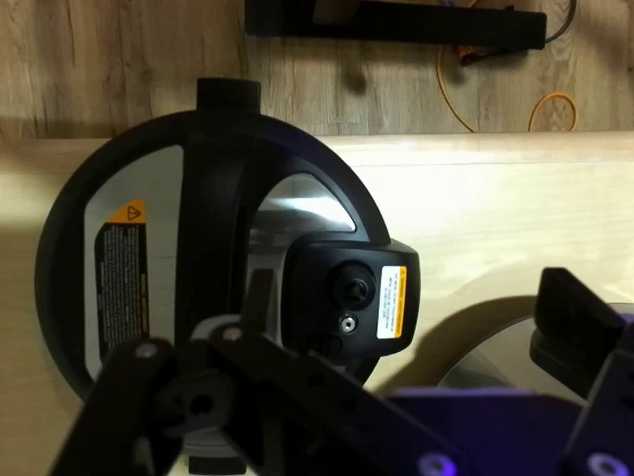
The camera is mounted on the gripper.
### Report the point-to-point distance between the spot at x=559, y=39 and the bench at x=555, y=211.
Roughly 95.8 cm.

### Tell me whether the spot at x=339, y=184 is closer to the camera than the bench at x=555, y=211.
Yes

### Tell me which of the spot at x=212, y=204 and the spot at x=526, y=121 sits nearer to the lens.
Should be the spot at x=212, y=204.

### What's the camera depth reading for the spot at x=120, y=41?
The depth is 106.9 cm.

